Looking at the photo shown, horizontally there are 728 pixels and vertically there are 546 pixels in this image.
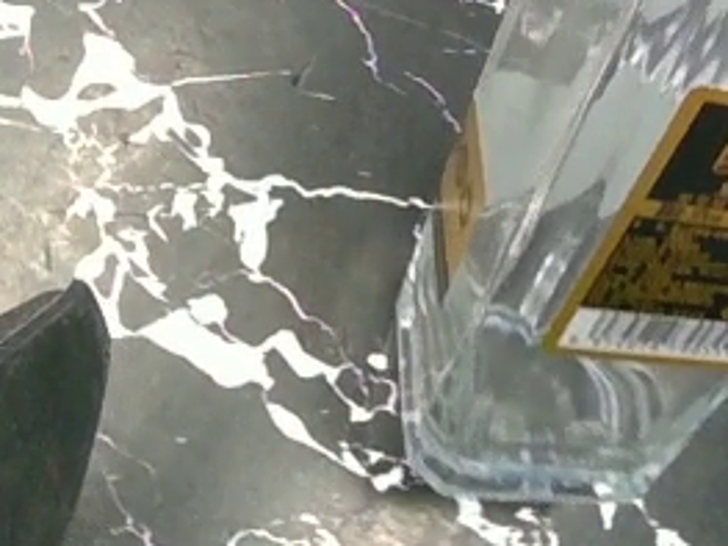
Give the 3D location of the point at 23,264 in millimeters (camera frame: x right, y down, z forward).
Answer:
(-77, -2, 280)

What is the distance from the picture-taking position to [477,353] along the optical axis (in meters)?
0.231

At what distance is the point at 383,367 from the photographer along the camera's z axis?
0.299m

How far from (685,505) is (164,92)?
0.563ft

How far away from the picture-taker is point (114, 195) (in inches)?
11.41

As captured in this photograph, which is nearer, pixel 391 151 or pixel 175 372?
pixel 175 372

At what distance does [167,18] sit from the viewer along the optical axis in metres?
0.303

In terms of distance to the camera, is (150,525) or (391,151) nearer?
(150,525)

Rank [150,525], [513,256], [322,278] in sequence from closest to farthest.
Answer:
[513,256]
[150,525]
[322,278]

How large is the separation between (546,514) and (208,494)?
3.34 inches

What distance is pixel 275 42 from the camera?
311 mm

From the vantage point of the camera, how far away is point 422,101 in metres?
0.320

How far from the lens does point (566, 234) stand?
0.199 meters

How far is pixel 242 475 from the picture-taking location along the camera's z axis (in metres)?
0.284

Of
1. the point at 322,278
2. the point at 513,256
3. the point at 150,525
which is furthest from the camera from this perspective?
the point at 322,278

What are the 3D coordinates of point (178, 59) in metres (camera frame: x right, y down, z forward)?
(-0.046, -0.054, 0.302)

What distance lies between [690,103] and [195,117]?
15.6cm

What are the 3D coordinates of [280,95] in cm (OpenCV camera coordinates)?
(-2.1, -4.6, 30.8)

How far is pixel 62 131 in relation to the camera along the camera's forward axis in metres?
0.289

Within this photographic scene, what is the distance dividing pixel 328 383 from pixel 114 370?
50 mm

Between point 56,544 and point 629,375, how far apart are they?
0.123m

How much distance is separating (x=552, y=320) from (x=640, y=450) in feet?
0.186
